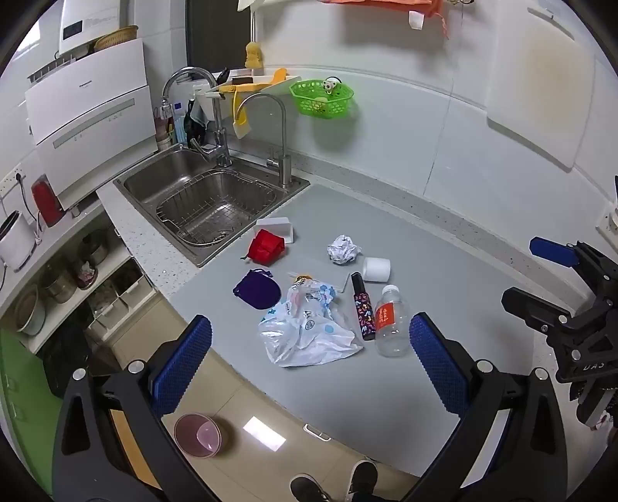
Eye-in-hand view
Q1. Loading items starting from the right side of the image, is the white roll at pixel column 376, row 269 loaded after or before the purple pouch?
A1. before

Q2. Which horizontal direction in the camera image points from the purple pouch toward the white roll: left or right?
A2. right

